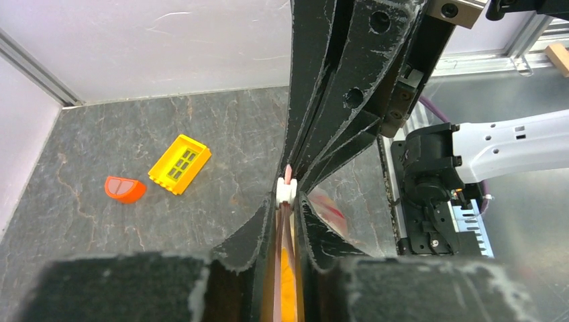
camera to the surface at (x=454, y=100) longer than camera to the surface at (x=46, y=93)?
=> nope
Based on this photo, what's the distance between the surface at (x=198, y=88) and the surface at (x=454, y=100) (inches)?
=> about 21.4in
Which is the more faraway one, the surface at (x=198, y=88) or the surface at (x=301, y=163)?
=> the surface at (x=198, y=88)
